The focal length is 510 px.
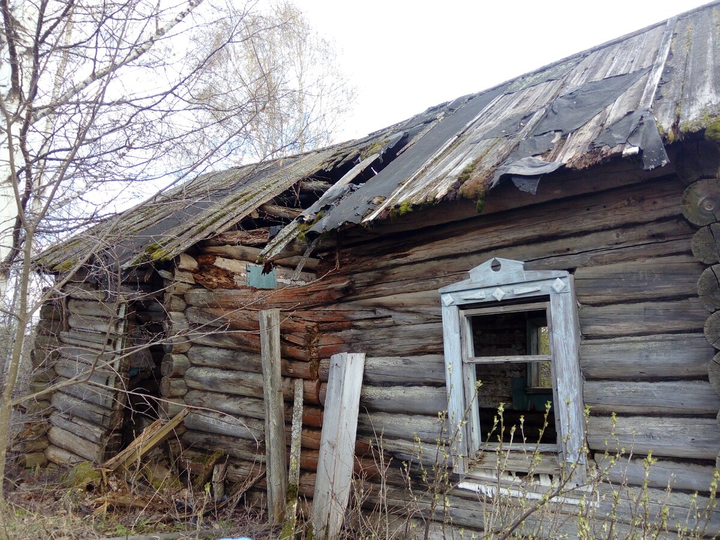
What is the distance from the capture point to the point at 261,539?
436cm

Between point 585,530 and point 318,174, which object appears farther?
point 318,174

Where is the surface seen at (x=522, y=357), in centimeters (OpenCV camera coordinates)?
(118, 64, 368)

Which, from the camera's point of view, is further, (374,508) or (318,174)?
(318,174)

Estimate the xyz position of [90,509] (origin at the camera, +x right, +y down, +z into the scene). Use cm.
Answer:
(-266, 237, 503)

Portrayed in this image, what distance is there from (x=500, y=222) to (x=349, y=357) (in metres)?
1.75

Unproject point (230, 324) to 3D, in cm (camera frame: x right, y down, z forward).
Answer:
(-146, 61, 570)

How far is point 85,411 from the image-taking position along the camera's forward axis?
6855 millimetres

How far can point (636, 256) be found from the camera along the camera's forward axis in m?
3.49

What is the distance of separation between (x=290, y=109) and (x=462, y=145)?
866 cm

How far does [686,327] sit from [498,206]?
5.01 ft

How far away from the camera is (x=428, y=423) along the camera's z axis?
13.9ft

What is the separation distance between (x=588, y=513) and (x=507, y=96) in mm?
4873

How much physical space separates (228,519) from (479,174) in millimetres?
3954

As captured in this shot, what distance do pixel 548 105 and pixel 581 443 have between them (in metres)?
3.15

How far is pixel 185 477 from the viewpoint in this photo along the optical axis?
224 inches

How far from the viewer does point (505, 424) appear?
7262mm

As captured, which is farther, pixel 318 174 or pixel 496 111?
pixel 318 174

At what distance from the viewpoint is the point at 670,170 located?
3.31 m

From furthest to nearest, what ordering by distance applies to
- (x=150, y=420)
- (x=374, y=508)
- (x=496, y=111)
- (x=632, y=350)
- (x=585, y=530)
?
(x=150, y=420) > (x=496, y=111) > (x=374, y=508) > (x=632, y=350) > (x=585, y=530)

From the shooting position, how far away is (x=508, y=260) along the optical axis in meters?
3.97

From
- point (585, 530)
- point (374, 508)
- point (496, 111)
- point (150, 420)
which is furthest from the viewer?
point (150, 420)

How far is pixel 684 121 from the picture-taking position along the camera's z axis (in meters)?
3.07
